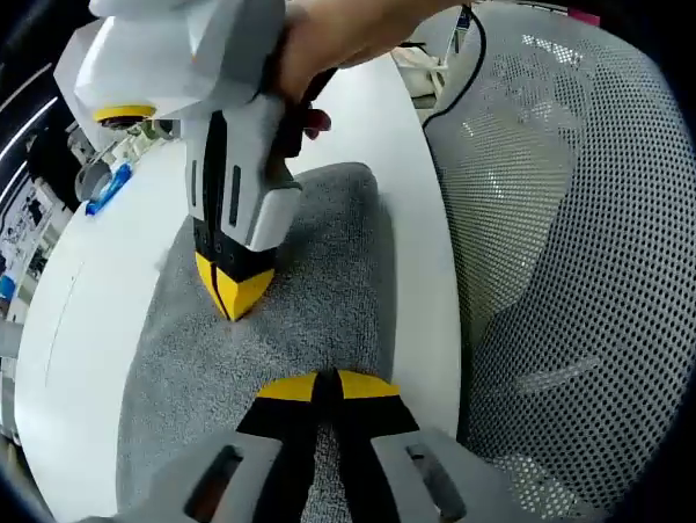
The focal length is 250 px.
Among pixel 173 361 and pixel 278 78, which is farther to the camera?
pixel 173 361

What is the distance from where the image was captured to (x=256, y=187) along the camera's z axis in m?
0.08

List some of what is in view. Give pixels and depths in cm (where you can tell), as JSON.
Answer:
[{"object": "mesh chair", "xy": [554, 269]}, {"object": "white table", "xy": [102, 281]}, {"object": "grey towel", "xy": [334, 258], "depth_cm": 14.8}]

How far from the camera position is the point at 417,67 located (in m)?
0.71

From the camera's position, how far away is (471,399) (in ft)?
0.35

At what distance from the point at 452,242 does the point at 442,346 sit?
3.24 inches

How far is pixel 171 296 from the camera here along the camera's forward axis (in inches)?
6.03

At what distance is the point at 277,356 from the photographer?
12.3 centimetres

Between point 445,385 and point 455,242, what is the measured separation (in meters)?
0.10

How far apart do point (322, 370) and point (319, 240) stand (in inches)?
3.12

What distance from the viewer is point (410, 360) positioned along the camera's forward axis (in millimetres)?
123

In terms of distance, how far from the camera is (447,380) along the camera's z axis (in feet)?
0.37

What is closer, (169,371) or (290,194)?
(290,194)

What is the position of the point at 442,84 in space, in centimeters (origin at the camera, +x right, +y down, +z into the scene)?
(43.1, -77.8, 81.3)

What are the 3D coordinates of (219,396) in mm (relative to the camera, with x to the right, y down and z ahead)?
(-74, 78, 113)

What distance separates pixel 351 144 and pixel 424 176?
0.10 meters

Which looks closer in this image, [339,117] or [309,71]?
[309,71]

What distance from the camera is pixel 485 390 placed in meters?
0.10
